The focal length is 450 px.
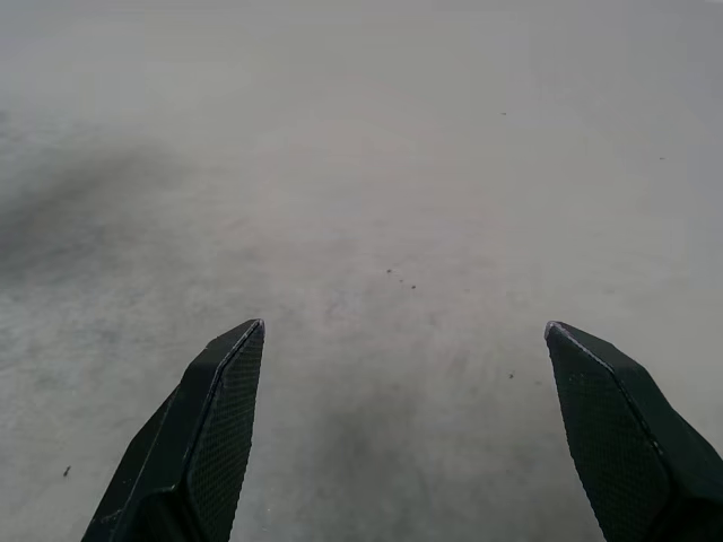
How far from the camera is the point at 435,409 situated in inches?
6.21

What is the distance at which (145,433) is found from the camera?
7.0 centimetres

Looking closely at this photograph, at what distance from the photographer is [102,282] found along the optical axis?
21.1cm

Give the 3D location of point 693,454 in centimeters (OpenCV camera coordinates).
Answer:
(4.8, 2.6, 6.3)

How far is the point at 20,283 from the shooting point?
0.21m

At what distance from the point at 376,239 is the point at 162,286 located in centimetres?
10.5

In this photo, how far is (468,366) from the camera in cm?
17.0

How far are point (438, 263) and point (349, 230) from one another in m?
0.05

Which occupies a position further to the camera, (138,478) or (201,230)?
(201,230)

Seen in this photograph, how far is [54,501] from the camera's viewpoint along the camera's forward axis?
0.14 metres

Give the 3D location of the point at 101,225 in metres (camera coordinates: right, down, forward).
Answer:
(-0.139, -0.025, 0.241)

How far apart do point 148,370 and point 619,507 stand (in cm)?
16.5

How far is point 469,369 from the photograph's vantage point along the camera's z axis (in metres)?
0.17

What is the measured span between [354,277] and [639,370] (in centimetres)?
13.9

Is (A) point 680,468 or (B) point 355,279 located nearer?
(A) point 680,468

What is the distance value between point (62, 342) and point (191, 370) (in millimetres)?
145

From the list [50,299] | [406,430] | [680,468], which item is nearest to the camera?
[680,468]

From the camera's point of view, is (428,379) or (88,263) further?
(88,263)

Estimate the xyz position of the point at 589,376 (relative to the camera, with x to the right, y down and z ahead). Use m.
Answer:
(0.045, 0.020, 0.085)

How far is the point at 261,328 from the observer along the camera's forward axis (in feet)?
0.35

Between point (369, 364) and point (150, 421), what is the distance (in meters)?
0.11

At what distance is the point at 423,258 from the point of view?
0.21 metres

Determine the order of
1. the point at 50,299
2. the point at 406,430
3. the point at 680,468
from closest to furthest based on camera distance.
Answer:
the point at 680,468, the point at 406,430, the point at 50,299
